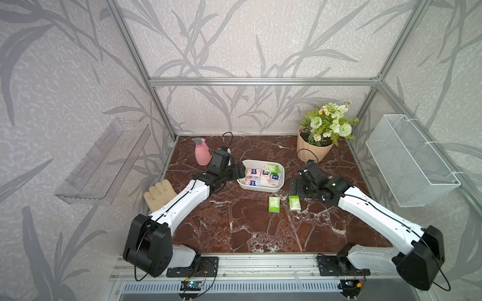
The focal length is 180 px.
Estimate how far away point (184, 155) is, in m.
1.124
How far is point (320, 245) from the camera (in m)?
0.808
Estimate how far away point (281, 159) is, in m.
1.103
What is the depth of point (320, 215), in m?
0.890
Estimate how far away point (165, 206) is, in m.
0.480
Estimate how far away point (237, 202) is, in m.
0.933
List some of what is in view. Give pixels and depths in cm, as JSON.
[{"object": "artificial green white flowers", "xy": [321, 123], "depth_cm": 89.7}, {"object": "pink spray bottle", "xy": [203, 157], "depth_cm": 104.7}]
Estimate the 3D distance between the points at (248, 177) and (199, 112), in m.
0.502
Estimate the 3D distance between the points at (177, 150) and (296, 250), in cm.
87.2
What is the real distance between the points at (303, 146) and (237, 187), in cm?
41.2
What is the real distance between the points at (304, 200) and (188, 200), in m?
0.623
